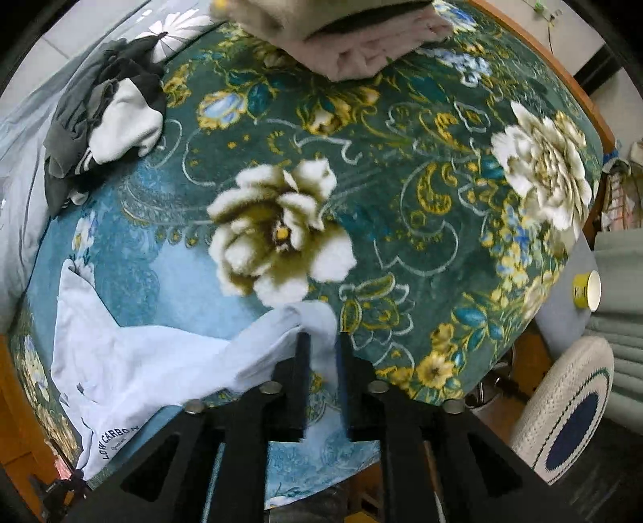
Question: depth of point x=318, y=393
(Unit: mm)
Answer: ~239 millimeters

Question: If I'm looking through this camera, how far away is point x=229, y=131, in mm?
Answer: ~250 millimeters

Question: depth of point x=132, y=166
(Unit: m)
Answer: ~0.262 meters

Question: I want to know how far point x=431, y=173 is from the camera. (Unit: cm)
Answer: ~23.1 centimeters

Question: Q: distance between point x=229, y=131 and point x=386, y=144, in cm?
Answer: ~18.5 centimeters

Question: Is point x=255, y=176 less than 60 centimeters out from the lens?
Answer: yes

